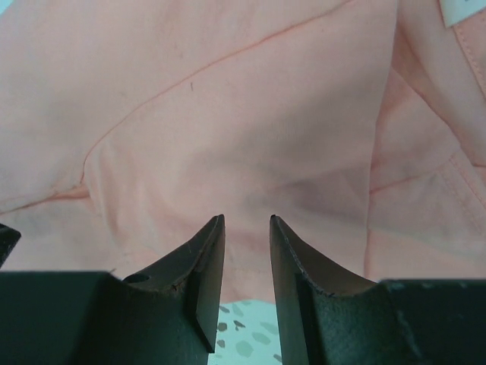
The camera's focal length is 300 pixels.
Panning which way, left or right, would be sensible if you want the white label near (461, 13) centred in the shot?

Right

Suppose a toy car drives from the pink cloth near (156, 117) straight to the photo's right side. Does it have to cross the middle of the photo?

Yes

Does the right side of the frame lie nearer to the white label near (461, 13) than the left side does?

Yes

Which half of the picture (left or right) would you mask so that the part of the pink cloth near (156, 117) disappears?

Left

